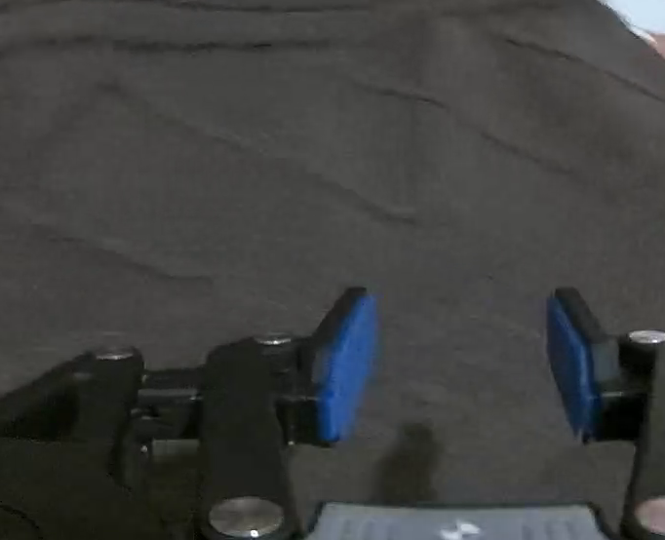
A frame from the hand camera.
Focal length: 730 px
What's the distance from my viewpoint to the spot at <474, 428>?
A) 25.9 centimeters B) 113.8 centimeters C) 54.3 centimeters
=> A) 25.9 centimeters
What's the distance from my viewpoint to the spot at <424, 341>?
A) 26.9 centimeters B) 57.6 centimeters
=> A) 26.9 centimeters
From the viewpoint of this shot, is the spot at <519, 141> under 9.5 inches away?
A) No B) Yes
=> A) No
